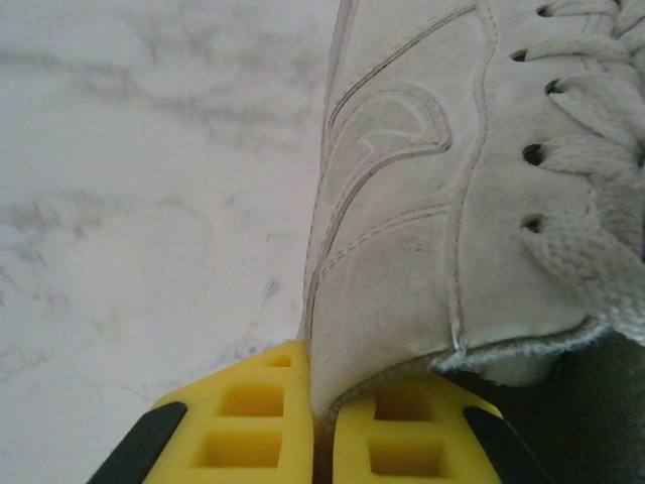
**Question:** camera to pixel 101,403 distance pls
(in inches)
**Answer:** 10.0 in.

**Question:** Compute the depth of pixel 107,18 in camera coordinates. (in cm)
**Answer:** 31.0 cm.

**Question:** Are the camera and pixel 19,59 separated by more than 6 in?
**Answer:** Yes.

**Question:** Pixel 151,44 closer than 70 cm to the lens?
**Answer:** Yes.

